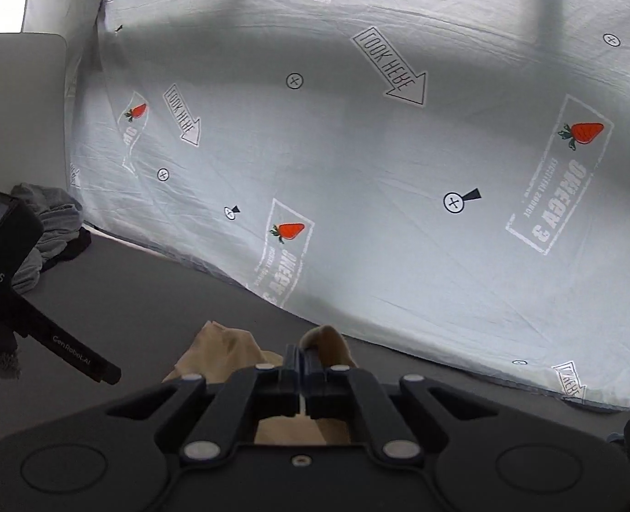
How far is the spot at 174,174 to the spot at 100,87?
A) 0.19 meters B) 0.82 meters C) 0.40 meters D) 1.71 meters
C
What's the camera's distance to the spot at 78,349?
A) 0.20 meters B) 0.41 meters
A
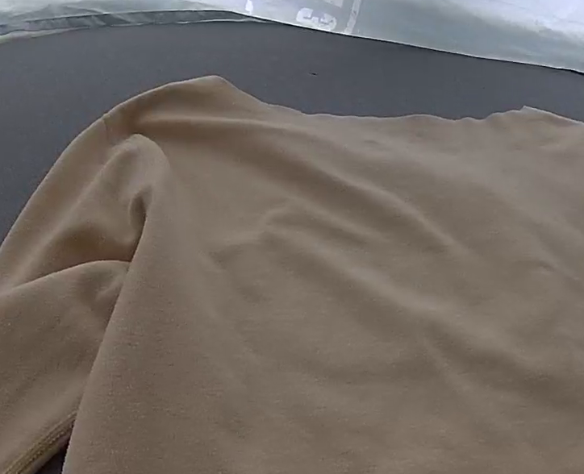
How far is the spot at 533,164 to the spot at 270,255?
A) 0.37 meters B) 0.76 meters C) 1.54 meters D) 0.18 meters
D
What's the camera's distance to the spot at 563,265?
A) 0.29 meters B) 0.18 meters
A
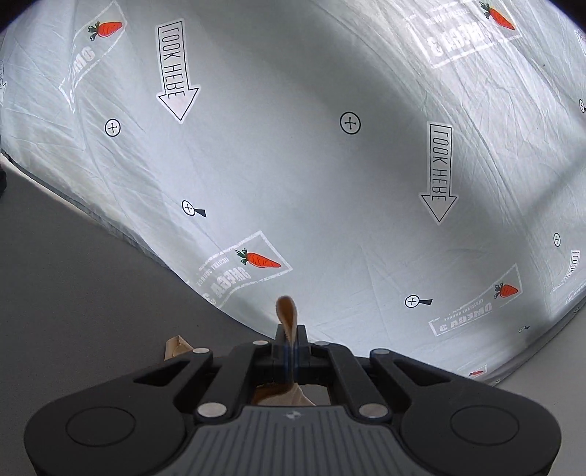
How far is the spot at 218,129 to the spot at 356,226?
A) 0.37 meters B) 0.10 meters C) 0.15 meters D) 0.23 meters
D
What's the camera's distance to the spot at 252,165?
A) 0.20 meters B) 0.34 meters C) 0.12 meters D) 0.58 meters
B
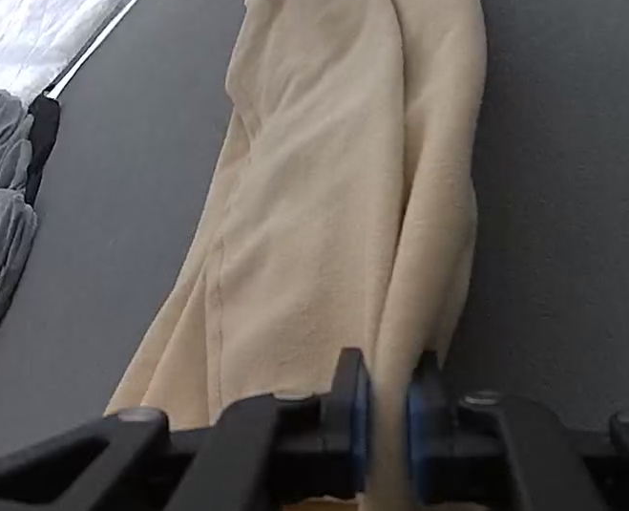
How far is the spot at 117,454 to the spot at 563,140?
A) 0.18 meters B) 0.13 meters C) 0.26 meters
A
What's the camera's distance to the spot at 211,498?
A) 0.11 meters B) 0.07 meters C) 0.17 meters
B
